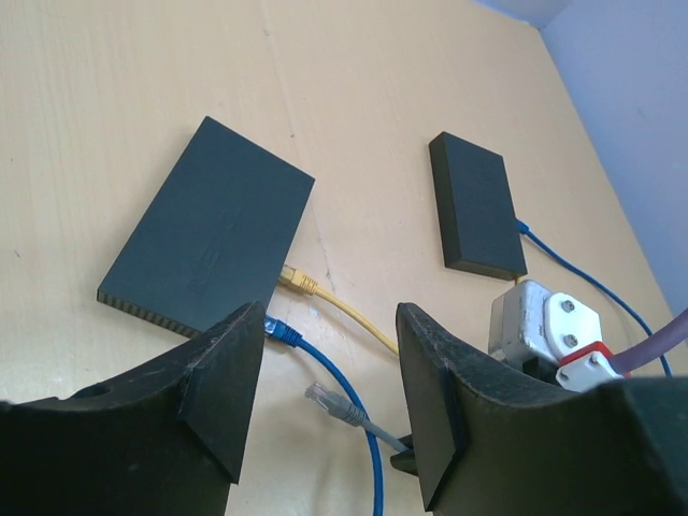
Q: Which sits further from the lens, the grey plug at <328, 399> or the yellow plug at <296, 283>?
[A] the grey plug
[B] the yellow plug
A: [B] the yellow plug
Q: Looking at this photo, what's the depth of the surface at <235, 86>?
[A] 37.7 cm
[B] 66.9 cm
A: [A] 37.7 cm
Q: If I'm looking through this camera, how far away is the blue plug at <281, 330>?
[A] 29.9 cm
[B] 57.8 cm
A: [A] 29.9 cm
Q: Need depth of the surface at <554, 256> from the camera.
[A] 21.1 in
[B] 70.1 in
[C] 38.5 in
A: [A] 21.1 in
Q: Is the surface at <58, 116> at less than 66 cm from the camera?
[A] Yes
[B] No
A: [A] Yes
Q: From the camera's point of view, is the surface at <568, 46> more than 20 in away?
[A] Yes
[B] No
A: [A] Yes
